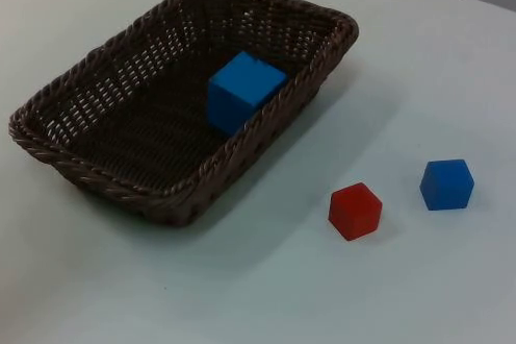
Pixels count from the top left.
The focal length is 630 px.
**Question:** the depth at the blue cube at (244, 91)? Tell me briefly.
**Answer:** Measured from the camera, the blue cube at (244, 91) is 53.5 cm away.

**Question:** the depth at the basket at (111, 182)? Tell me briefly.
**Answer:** Measured from the camera, the basket at (111, 182) is 47.1 cm away.

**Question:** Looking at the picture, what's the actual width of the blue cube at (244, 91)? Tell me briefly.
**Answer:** The width of the blue cube at (244, 91) is 7.2 cm.

